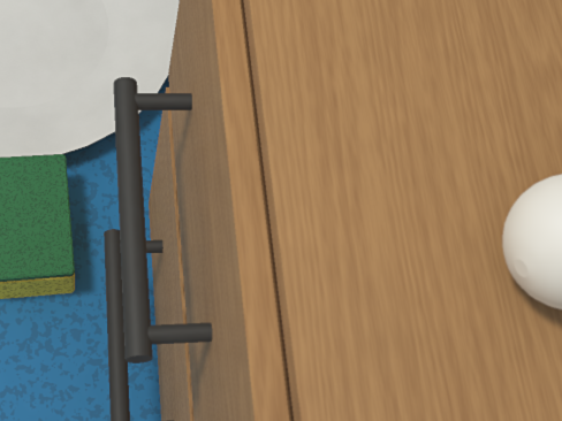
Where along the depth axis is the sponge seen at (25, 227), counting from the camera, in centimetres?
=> 63.0 centimeters.
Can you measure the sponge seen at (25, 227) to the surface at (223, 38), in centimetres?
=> 31.2 centimeters.
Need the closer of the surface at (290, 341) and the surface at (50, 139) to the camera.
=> The surface at (290, 341).
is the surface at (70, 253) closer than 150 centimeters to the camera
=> Yes.
